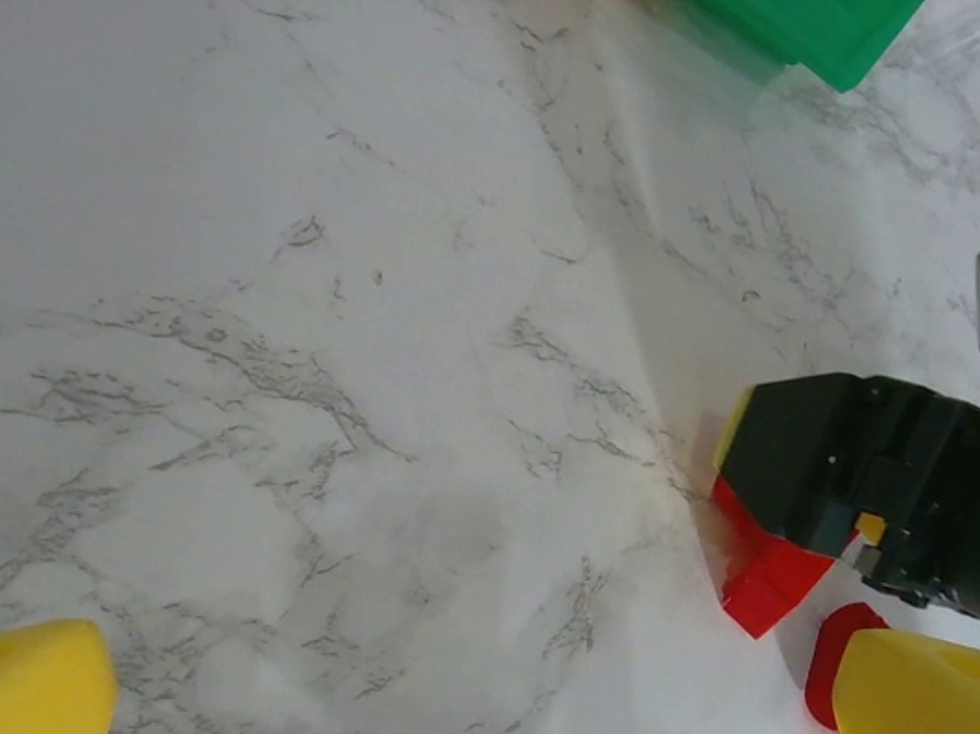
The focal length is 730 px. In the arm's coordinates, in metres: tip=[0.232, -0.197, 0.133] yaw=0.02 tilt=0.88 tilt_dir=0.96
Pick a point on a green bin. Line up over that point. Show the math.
Green bin: at (840, 35)
Spot straight below the gripper: (208, 602)
Gap right in the image ≈ 0.267 m
Gap up in the image ≈ 0.265 m
Image right, in the arm's axes = (cos(yaw), sin(yaw)) = (cos(0.02), sin(0.02)) = (1.000, 0.020)
Image up, in the arm's axes = (-sin(yaw), cos(yaw)) = (-0.020, 1.000)
Move = gap right × image right + gap up × image up = 0.267 × (1.000, 0.020) + 0.265 × (-0.020, 1.000) = (0.262, 0.270) m
Target = tip + move = (0.232, -0.197) + (0.262, 0.270) = (0.494, 0.073) m
Length of the move = √(0.262² + 0.270²) = 0.376 m
Lined up to begin with (within 0.02 m)? 0.376 ≥ 0.02, so no
